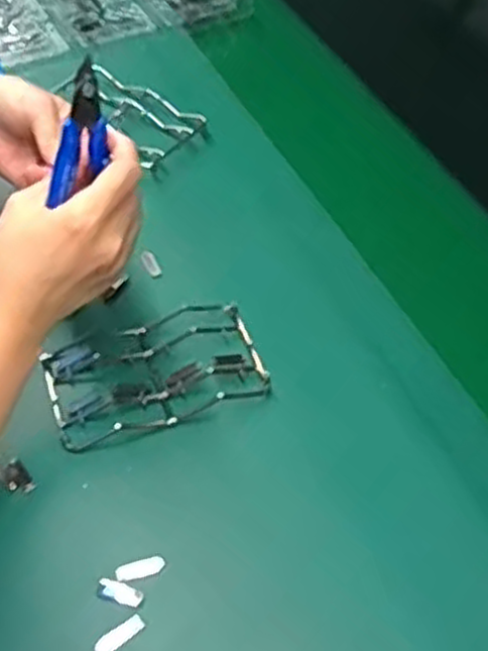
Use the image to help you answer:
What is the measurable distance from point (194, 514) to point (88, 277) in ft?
0.837

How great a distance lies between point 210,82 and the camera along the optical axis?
31.85 inches

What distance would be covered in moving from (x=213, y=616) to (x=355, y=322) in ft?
0.898

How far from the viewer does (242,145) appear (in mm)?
742

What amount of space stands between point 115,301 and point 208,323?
8.2 centimetres

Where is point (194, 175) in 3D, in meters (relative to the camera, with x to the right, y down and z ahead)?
(-0.044, -0.132, 0.712)

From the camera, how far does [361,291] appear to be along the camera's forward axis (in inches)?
24.72

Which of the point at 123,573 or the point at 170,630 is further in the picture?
the point at 170,630

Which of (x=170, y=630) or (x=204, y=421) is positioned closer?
(x=204, y=421)

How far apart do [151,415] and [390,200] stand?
0.376 meters

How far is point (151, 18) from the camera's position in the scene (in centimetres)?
86.9

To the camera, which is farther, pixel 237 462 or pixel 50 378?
pixel 237 462

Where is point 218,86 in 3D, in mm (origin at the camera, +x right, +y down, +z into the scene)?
(-25, -236, 806)

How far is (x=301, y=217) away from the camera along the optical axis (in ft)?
2.187

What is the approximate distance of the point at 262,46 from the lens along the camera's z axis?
2.853ft

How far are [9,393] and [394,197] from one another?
0.458m

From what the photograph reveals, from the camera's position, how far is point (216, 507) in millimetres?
645

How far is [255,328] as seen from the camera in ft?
2.070

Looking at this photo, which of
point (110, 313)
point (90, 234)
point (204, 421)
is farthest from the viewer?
point (110, 313)

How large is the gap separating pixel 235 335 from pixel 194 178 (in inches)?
7.43

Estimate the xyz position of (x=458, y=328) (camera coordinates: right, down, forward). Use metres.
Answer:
(0.190, 0.004, 0.694)

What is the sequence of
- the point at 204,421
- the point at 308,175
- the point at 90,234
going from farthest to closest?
the point at 308,175 → the point at 204,421 → the point at 90,234

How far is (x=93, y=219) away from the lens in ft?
1.492
